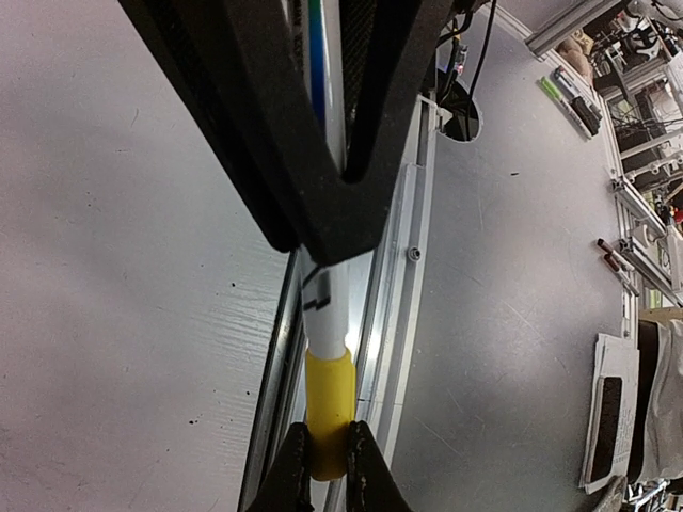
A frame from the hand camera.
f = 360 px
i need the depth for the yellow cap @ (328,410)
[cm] Approximately 8.1 cm.
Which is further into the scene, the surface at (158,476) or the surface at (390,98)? The surface at (158,476).
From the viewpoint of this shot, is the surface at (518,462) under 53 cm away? Yes.
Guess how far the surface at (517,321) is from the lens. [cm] Approximately 34.2 cm.
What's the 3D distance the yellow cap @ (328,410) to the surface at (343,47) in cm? Approximately 8.0 cm.
